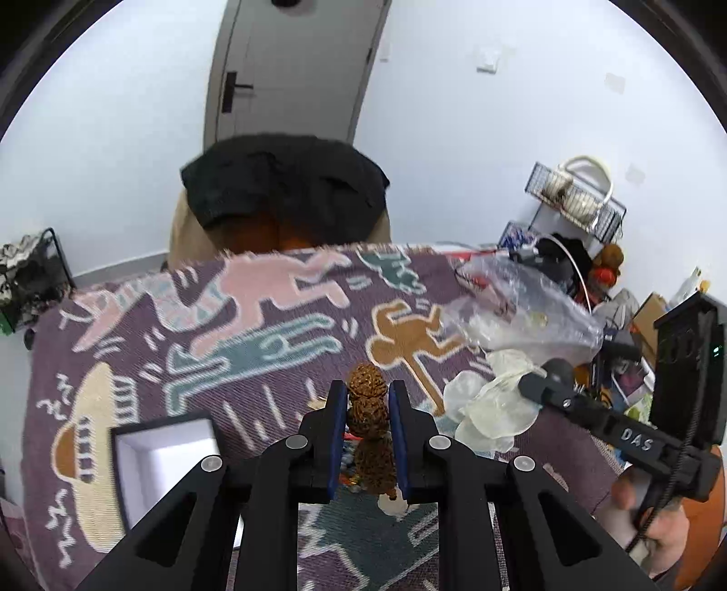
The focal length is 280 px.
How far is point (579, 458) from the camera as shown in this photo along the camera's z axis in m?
0.282

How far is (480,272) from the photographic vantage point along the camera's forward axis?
423mm

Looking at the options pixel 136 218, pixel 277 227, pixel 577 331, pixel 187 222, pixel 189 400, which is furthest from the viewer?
pixel 136 218

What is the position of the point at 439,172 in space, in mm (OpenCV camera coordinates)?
(302, -596, 1022)

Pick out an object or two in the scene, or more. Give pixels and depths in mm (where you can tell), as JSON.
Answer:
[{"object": "brown bead bracelet", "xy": [368, 411]}, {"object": "purple patterned cloth", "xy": [272, 318], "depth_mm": 356}]

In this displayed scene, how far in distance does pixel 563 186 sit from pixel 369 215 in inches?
20.47

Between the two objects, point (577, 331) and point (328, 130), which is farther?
point (328, 130)

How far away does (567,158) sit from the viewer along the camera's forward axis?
1.854ft

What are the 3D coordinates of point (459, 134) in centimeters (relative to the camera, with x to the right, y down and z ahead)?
(36.1, -70.4, 87.7)

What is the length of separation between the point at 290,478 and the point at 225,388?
0.243 m

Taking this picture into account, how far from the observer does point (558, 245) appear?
53.1cm

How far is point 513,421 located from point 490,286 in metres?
0.295

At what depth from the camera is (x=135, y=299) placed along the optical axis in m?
0.300

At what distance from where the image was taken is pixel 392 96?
3.595 ft

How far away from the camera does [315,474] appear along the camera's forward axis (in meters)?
0.070

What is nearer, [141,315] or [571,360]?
[141,315]

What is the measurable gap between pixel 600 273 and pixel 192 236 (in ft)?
3.065

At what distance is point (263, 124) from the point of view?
3.810 feet
